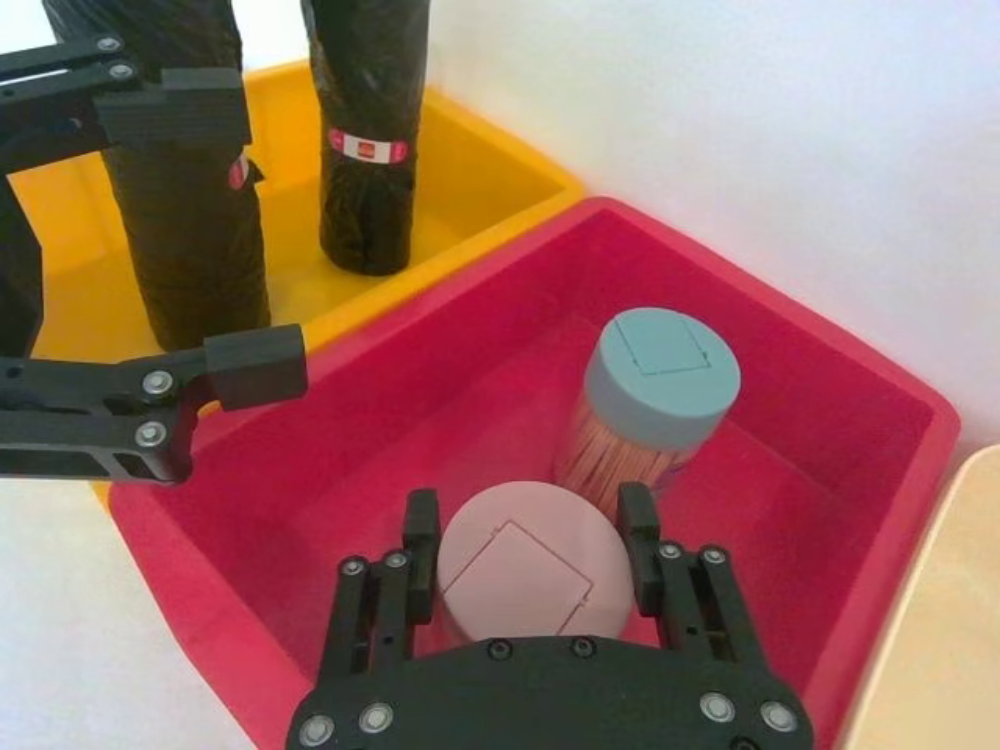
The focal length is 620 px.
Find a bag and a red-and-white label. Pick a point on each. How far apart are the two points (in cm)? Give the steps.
Bag: pixel (189, 203), depth ≈ 21.0 cm
Red-and-white label: pixel (377, 152), depth ≈ 26.9 cm
Difference across the image ≈ 6.5 cm
Depth difference = 26.9 - 21.0 = 5.9 cm
Total distance = sqrt(difference across the image^2 + depth difference^2) = sqrt(6.5^2 + 5.9^2) = 8.8 cm
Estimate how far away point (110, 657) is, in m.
0.196
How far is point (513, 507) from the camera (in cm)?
13.7
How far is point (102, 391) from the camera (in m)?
0.103
